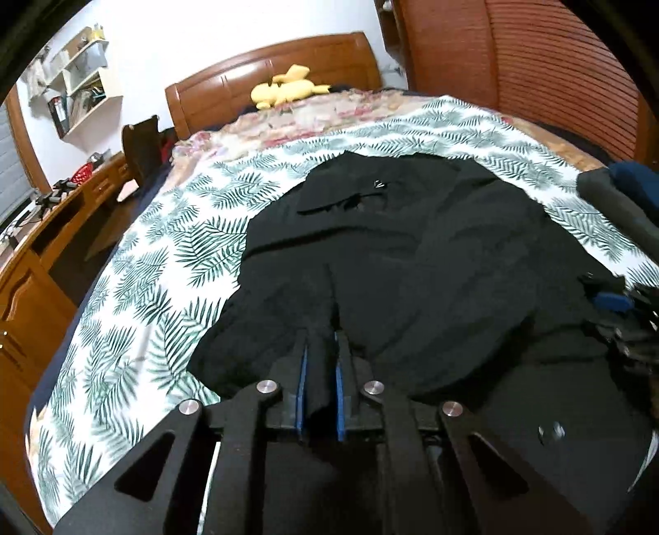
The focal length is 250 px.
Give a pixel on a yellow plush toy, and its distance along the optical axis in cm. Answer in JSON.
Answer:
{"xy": [288, 89], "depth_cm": 117.2}

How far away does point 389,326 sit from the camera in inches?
7.76

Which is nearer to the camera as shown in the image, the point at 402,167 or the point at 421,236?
the point at 421,236

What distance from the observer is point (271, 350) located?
201mm

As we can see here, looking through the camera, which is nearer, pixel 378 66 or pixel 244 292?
pixel 244 292

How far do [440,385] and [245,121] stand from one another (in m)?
1.434

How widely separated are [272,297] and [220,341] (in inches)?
2.71

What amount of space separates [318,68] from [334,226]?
1603 mm

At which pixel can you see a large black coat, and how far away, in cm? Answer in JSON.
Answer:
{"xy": [412, 255], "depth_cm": 26.0}

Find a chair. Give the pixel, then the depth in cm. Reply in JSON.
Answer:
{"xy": [142, 144], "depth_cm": 85.4}

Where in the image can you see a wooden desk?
[50, 231]

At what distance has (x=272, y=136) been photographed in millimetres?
922

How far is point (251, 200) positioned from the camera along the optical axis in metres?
0.479

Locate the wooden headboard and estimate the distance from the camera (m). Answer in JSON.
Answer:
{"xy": [321, 62], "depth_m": 1.224}

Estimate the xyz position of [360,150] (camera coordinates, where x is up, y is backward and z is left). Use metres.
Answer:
(0.315, -0.564, -0.092)

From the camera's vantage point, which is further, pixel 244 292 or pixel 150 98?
pixel 150 98

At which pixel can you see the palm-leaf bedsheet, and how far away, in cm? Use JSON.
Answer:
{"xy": [165, 255], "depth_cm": 41.1}

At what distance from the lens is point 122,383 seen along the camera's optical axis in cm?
22.3

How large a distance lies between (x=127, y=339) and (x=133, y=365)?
0.063 meters

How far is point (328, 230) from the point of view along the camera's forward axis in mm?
319

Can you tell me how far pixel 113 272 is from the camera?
1.446 ft

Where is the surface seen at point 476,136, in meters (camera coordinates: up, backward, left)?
(0.374, -0.506, -0.405)

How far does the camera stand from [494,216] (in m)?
0.250
